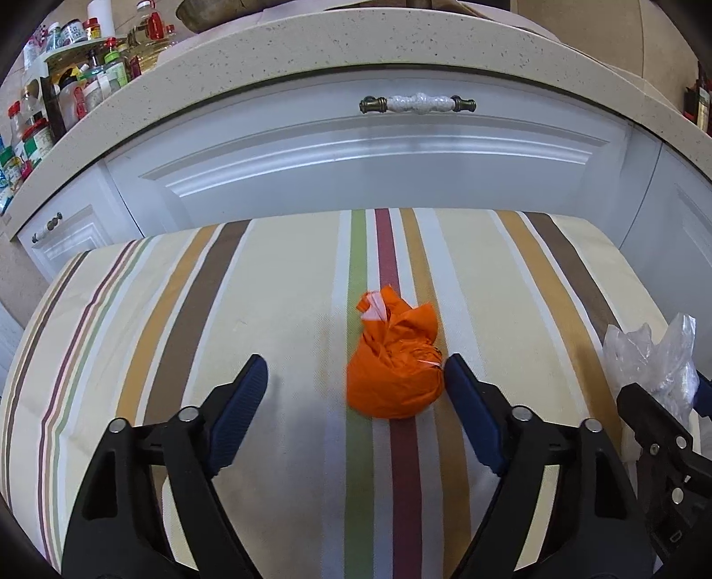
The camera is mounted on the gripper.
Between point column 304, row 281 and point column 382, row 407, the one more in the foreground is point column 382, row 407.
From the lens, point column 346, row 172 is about 289 mm away.
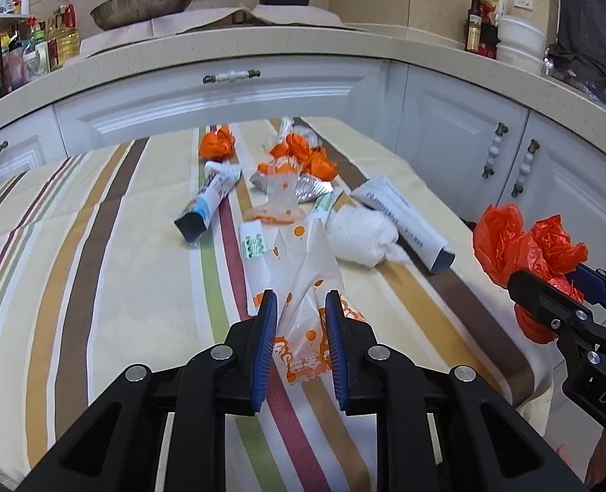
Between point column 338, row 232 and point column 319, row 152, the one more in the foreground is point column 338, row 232.
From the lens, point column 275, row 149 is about 303 mm away.
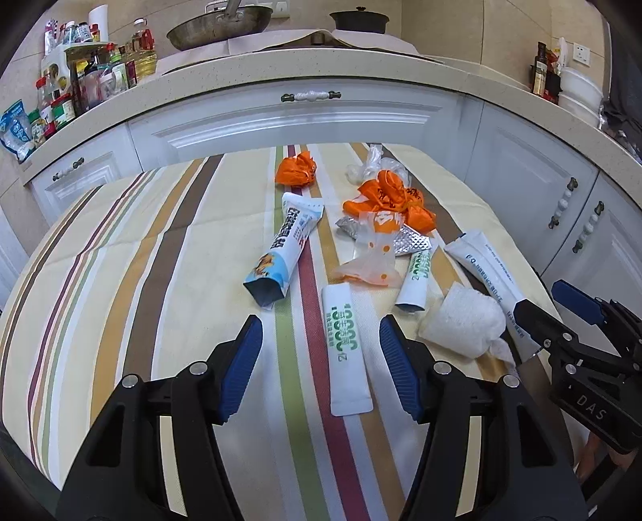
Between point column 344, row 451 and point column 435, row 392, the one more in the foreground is point column 435, row 392.
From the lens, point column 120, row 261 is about 205 mm away.
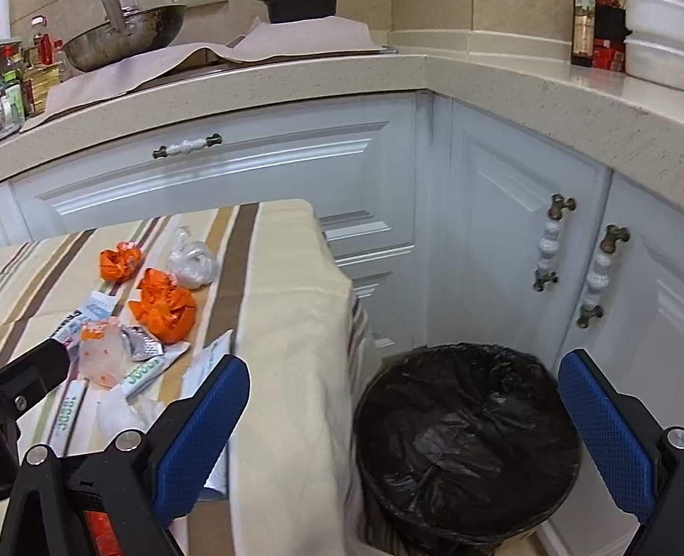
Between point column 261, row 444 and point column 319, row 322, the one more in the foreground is point column 261, row 444.
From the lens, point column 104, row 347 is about 255 mm away.
